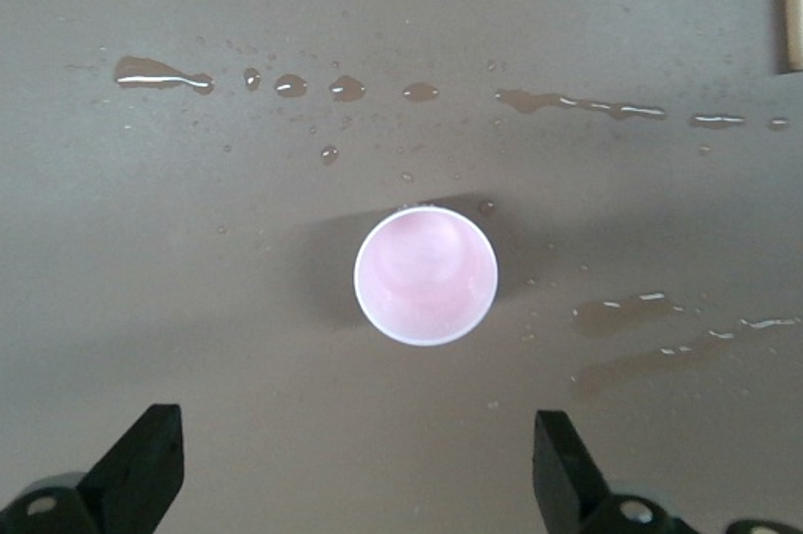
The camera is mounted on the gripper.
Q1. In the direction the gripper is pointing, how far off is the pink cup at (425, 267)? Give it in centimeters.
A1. 23.8 centimeters

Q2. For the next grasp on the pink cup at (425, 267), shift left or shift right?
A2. Right

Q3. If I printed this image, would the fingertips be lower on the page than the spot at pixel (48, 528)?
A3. No

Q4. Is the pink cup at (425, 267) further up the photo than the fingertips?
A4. Yes

